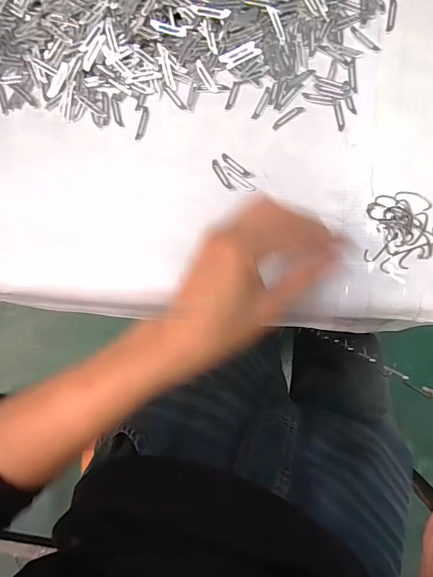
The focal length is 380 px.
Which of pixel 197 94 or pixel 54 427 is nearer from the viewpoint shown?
pixel 54 427

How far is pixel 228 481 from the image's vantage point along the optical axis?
13.05 inches

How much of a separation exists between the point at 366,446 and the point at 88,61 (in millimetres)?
487

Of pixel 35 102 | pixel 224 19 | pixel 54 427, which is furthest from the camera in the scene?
pixel 35 102

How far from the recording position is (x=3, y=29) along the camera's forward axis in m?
0.35

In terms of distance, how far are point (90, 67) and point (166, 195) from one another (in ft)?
0.44

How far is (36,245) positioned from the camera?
365mm

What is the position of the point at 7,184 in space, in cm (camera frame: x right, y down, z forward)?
(-19.8, -9.9, 36.4)

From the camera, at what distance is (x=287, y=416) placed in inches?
16.03

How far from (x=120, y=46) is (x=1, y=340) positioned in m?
1.07

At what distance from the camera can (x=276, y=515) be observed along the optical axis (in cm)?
32.2

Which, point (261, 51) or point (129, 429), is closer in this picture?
point (261, 51)

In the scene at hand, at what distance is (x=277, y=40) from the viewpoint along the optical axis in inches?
13.27

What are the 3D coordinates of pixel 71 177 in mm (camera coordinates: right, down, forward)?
(-137, -105, 360)

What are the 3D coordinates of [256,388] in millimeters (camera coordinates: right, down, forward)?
(44, 108, 409)

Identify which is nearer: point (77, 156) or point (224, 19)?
point (224, 19)

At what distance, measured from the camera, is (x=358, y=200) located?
335 mm

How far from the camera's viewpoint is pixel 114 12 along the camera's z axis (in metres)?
0.33

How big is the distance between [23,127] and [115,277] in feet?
0.55

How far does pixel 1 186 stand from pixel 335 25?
342 millimetres

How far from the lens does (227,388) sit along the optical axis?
0.39m

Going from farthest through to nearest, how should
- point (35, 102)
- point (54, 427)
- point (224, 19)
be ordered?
point (35, 102) → point (224, 19) → point (54, 427)

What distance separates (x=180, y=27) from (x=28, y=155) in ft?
0.60
